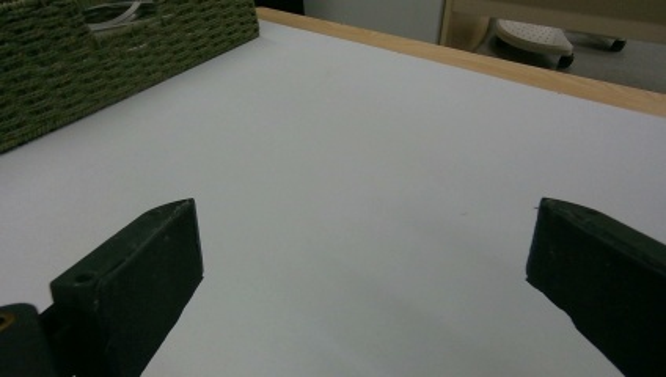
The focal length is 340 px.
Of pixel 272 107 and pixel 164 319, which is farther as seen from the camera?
pixel 272 107

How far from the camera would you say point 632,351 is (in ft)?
0.221

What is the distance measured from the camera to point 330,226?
0.259 meters

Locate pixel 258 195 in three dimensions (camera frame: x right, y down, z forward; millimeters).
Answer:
(-62, 6, 288)

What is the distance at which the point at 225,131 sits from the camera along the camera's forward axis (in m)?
0.359

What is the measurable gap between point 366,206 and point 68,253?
0.231m

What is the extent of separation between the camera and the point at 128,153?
34.4 cm

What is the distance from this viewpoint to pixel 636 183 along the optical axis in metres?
0.268

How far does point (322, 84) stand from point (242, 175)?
0.174m

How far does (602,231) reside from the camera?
0.235 feet

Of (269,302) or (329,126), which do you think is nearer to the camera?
(269,302)

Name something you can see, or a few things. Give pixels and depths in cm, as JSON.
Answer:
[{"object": "basket wall", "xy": [117, 63], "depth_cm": 40.0}]

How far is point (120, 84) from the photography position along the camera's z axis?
16.18 inches

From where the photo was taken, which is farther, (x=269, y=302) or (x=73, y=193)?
(x=73, y=193)

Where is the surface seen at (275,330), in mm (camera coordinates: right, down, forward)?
(-34, 86, 205)

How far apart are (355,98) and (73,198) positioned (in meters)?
0.294

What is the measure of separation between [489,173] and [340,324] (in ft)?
0.589

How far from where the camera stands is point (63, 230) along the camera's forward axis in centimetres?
27.5
